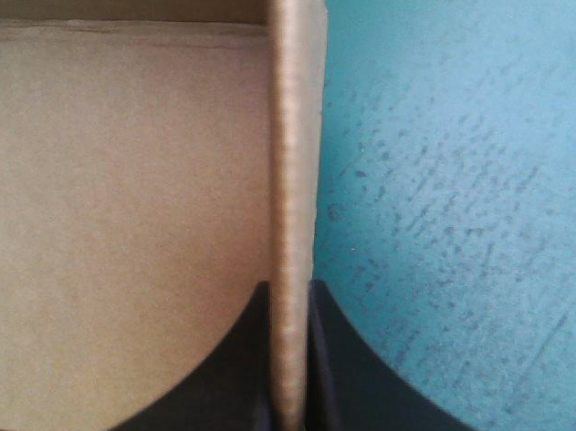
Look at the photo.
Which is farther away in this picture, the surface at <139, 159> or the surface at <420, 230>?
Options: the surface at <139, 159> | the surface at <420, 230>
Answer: the surface at <420, 230>
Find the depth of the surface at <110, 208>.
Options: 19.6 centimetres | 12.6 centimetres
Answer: 19.6 centimetres
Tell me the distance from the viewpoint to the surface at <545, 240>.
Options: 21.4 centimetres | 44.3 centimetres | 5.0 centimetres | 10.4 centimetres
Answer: 21.4 centimetres
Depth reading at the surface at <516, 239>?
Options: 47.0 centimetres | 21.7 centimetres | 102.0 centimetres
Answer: 21.7 centimetres
